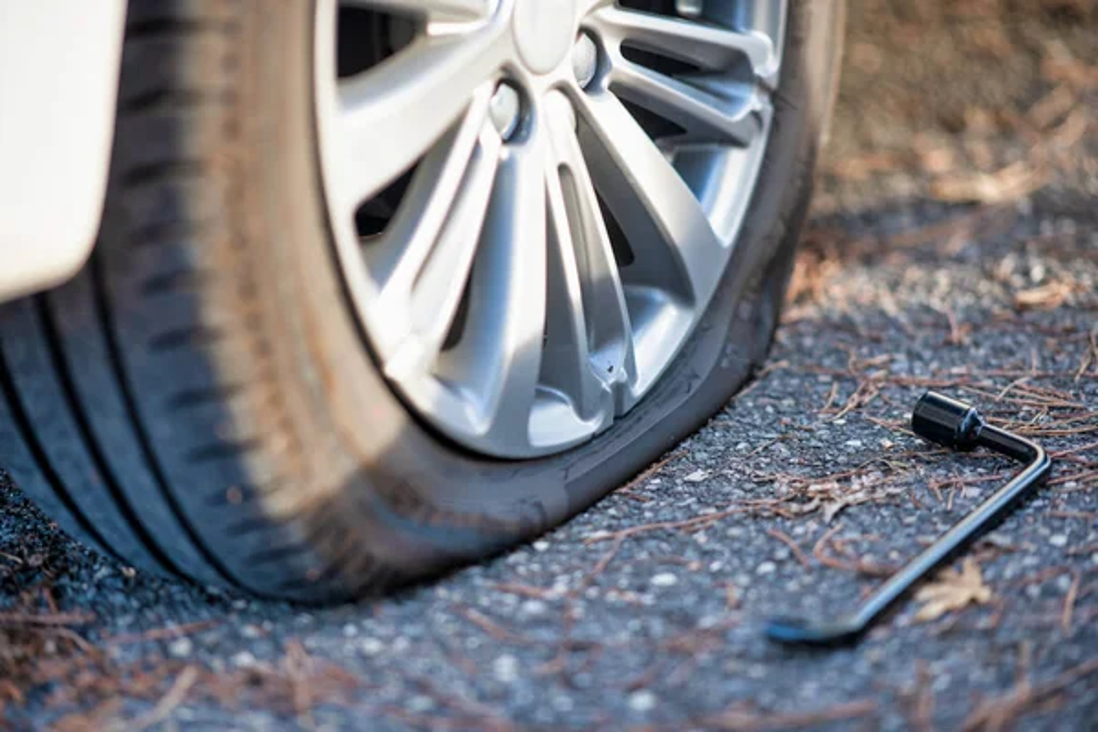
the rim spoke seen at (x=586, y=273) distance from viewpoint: 102.5 cm.
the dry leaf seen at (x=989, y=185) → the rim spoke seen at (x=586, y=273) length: 65.5 cm.
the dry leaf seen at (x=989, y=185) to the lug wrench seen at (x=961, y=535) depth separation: 64.4 cm.
